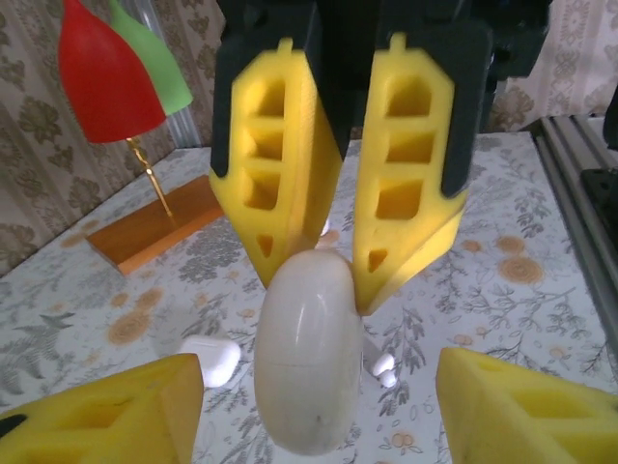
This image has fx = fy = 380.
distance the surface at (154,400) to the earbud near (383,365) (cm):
24.5
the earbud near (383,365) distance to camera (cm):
29.0
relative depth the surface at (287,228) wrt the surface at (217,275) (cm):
-34.2
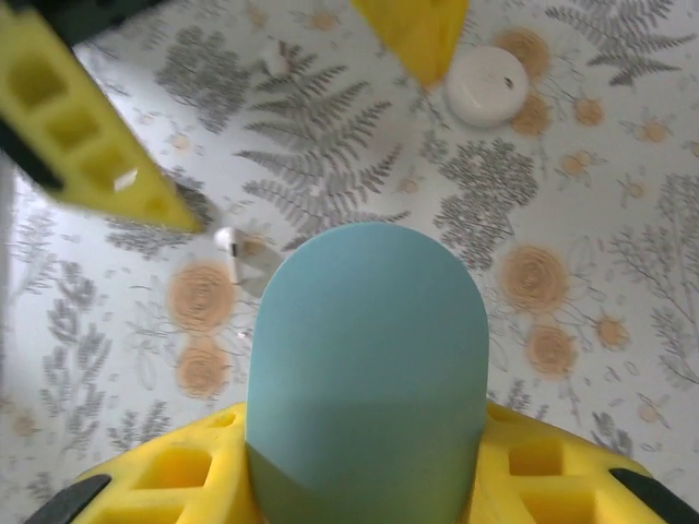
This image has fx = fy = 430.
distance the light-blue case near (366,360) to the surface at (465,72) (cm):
23.4
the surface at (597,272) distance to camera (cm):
25.4
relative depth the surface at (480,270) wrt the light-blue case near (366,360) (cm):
18.5
